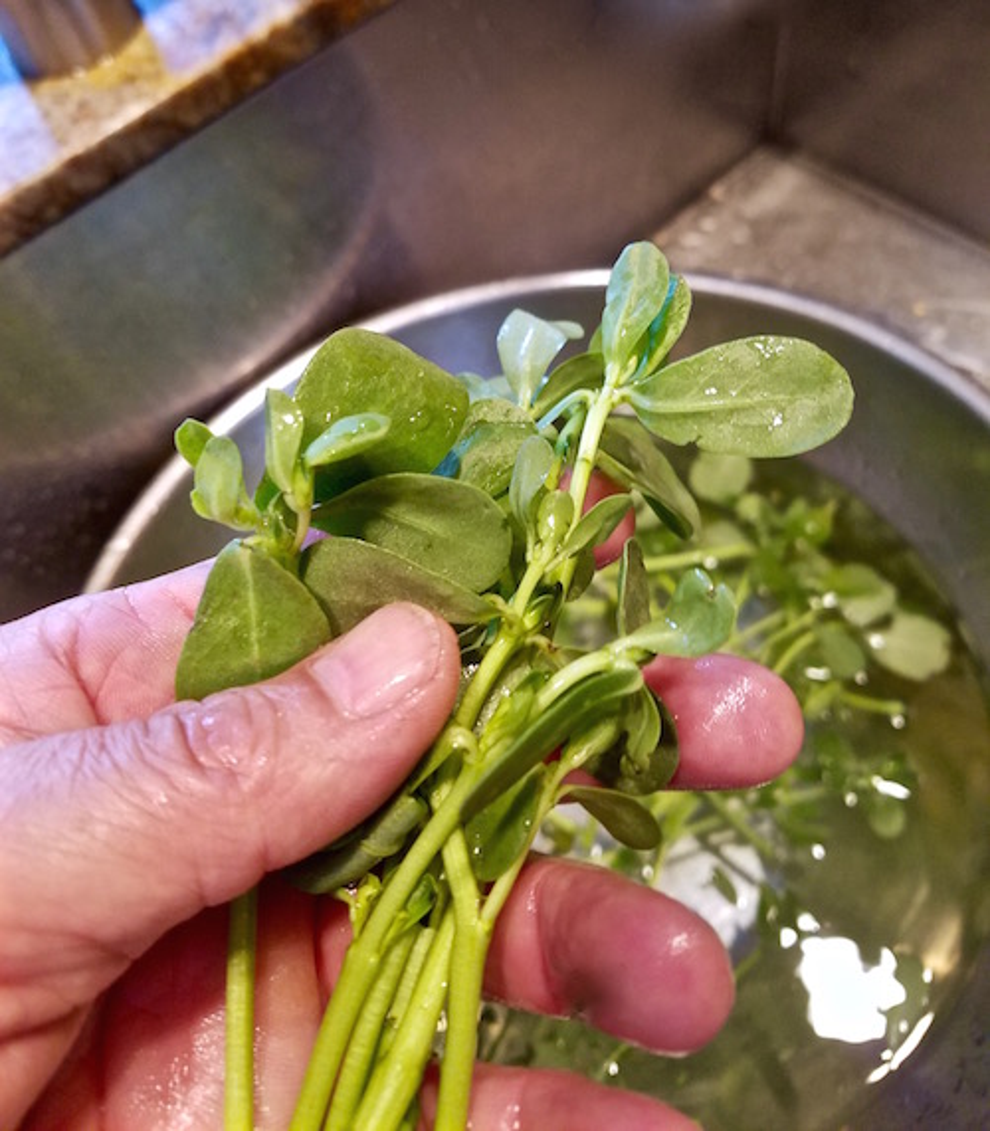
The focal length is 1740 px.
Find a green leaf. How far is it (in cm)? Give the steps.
Position in the image: (747, 399)
Edges: (630, 403), (852, 393)
Size in the image = sqrt((852 - 630)**2 + (403 - 393)**2) = 222 px
Physical size ~ 3.2 cm
Distance = focal length * physical size / size in the image = 1740 * 3.2 / 222 = 25.1 cm
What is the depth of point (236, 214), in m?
0.379
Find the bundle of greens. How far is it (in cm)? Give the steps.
Position in the image: (503, 595)
Edges: (301, 1130), (634, 244)
Size in the image = sqrt((634 - 301)**2 + (1130 - 244)**2) = 947 px
Physical size ~ 13.4 cm
Distance = focal length * physical size / size in the image = 1740 * 13.4 / 947 = 24.6 cm
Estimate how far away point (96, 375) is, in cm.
37.8
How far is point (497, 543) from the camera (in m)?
0.243
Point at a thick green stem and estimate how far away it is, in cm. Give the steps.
Position in the image: (462, 985)
Edges: (458, 1128), (462, 830)
Size in the image = sqrt((462 - 458)**2 + (1128 - 830)**2) = 298 px
Physical size ~ 4.1 cm
Distance = focal length * physical size / size in the image = 1740 * 4.1 / 298 = 23.9 cm
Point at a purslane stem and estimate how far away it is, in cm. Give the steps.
Position in the image: (373, 957)
Edges: (294, 1128), (468, 767)
Size in the image = sqrt((468 - 294)**2 + (1128 - 767)**2) = 401 px
Physical size ~ 5.6 cm
Distance = focal length * physical size / size in the image = 1740 * 5.6 / 401 = 24.3 cm
